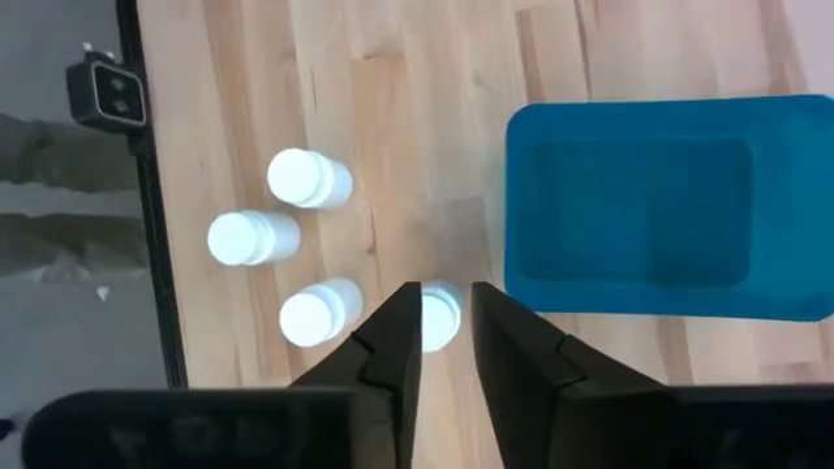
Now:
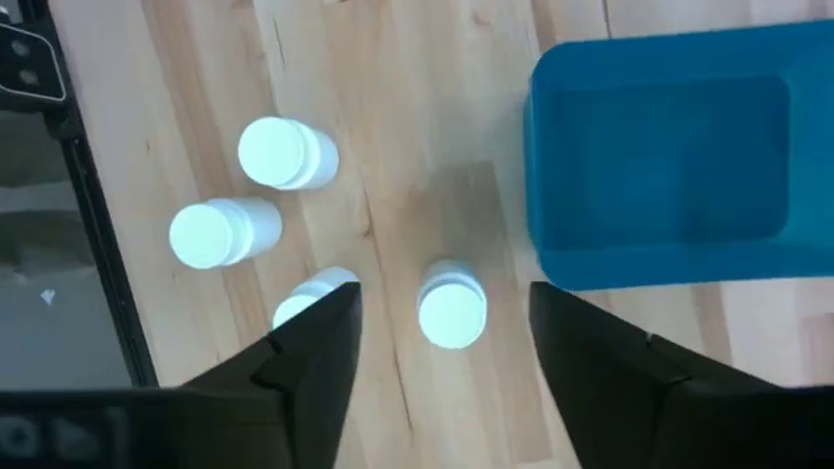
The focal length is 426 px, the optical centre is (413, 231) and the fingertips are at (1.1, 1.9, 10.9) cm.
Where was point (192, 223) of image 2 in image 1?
[226, 228]
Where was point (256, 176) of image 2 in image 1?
[279, 194]
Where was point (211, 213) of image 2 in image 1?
[242, 220]
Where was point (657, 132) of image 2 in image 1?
[628, 183]
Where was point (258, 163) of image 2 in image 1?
[282, 184]
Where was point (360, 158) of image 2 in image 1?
[370, 187]
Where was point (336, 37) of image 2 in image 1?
[361, 87]
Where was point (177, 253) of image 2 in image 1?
[212, 250]
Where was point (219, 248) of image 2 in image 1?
[245, 249]
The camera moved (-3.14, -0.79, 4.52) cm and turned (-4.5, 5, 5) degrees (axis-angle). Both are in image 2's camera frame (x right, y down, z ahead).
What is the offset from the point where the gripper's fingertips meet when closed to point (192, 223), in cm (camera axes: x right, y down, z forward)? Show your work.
In image 1: (226, 228)
Lens distortion: small, but the shift is too small to rely on once the turn is undone
Depth by eye: about 22.5 cm
Right of the camera = (x - centre x) * depth / focal length = (192 - 413) * 22.5 / 426 = -11.7 cm
Down from the camera = (y - centre y) * depth / focal length = (223 - 231) * 22.5 / 426 = -0.4 cm
From the fingertips = (right, down, depth) - fingertips = (-11.7, -0.4, 22.5) - (1.1, 1.9, 10.9) = (-12.8, -2.3, 11.6) cm
If I closed now, would that point be between the fingertips? no
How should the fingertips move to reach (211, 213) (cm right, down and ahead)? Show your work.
In image 1: (242, 220)
Lens distortion: small
Corrected for the turn = (242, 220) rotated by (4.5, -5, -5) degrees = (195, 203)
Parallax in x = 195 - 211 = -16 px
Pixels from centre = 195 - 413 = -218 px
Depth = (focal length * move right - pixels from centre * move ahead) / parallax = (426 * (-3.14) - (-218) * 4.52) / (-16) = (-1337.64 - (-985.36)) / (-16) = -352.28 / (-16) = 22.0 cm
Right of the camera = (x - centre x) * depth / focal length = (211 - 413) * 22.0 / 426 = -10.4 cm
Down from the camera = (y - centre y) * depth / focal length = (213 - 231) * 22.0 / 426 = -0.9 cm
From the fingertips = (right, down, depth) - fingertips = (-10.4, -0.9, 22.0) - (1.1, 1.9, 10.9) = (-11.5, -2.8, 11.1) cm
If I closed now, would that point be between the fingertips? no
